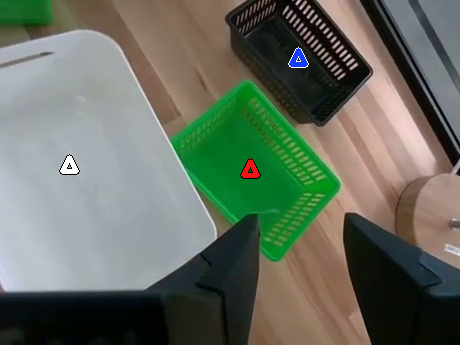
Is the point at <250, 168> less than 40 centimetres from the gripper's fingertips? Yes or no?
yes
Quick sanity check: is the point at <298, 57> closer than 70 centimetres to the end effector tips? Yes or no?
yes
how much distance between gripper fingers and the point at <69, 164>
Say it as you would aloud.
twenty-eight centimetres
